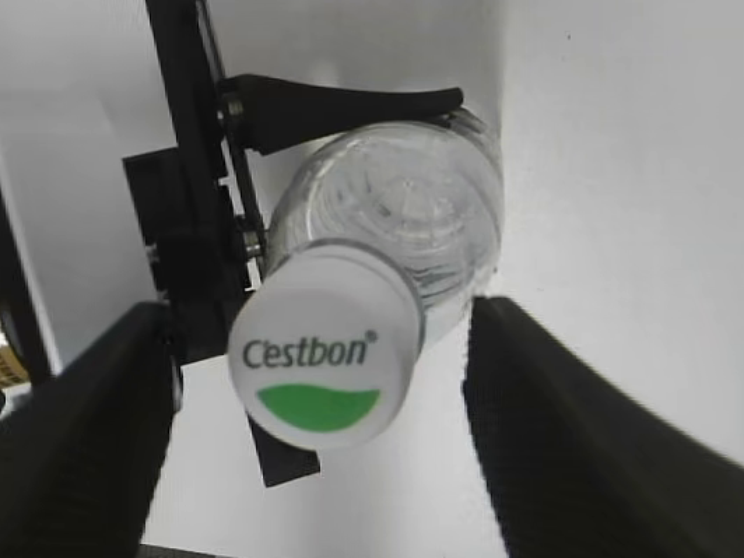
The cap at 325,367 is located 0.8 cm from the end effector's fingertips.
